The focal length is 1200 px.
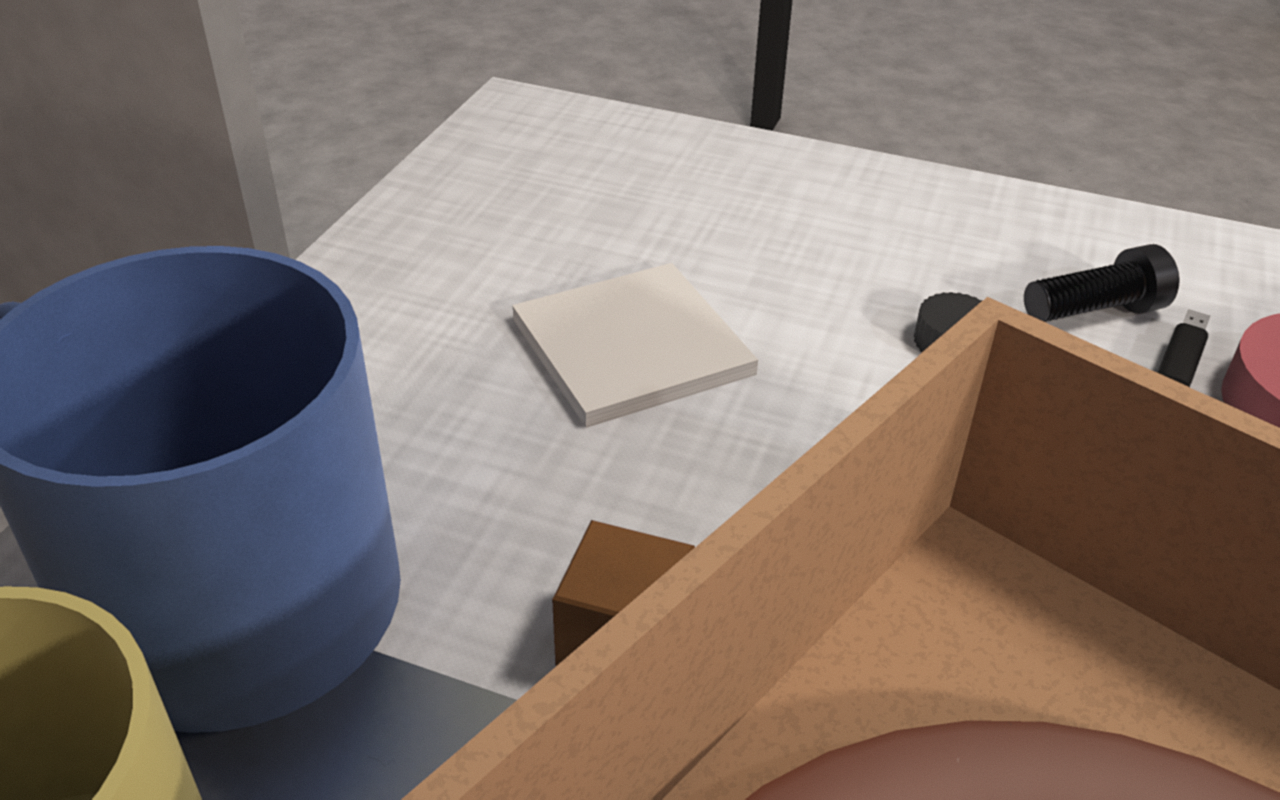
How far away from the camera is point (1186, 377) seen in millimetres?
410

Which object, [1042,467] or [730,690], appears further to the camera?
[1042,467]

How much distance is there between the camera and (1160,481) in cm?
31.5

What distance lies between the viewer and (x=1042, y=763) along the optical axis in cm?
28.9

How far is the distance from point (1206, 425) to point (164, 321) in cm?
27.3

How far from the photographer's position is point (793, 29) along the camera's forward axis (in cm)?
245.4

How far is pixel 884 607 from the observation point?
1.120 feet

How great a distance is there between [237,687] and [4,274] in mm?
1490

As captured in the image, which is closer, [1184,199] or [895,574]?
[895,574]

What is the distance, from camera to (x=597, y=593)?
309mm

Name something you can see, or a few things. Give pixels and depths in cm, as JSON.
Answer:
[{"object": "mug", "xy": [231, 535], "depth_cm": 26.9}, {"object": "plug", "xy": [1185, 348], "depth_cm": 42.1}]

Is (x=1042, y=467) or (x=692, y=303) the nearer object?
(x=1042, y=467)

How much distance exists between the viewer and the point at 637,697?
255mm

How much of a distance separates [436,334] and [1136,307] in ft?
0.855

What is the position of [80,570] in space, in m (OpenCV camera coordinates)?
(-0.126, 0.038, 0.271)

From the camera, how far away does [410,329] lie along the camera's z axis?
0.441 meters

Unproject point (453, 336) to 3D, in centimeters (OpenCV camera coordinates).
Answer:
(-6.8, -2.3, 43.8)

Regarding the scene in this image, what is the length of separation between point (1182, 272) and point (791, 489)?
28.0 centimetres
